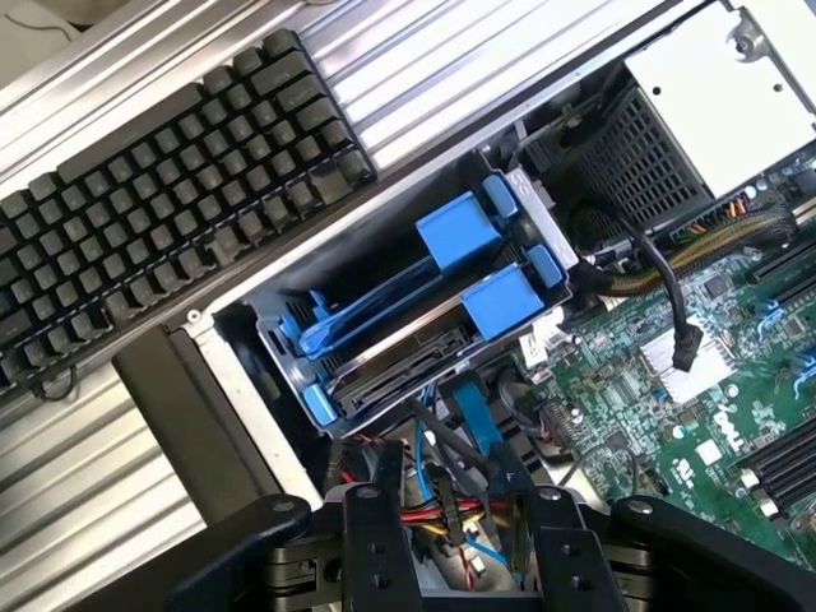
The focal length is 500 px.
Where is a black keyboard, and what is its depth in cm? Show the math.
Position in the image: (250, 149)
Edge pixels: (104, 138), (191, 284)
Size in the image = sqrt((191 - 104)^2 + (284 - 138)^2) = 170 px
Real size ≈ 11.9 cm
Depth = focal length * real size / size in the image = 500 * 11.9 / 170 = 35.0 cm
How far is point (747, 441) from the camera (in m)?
0.32
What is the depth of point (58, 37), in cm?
127.3
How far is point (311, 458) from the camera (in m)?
0.20
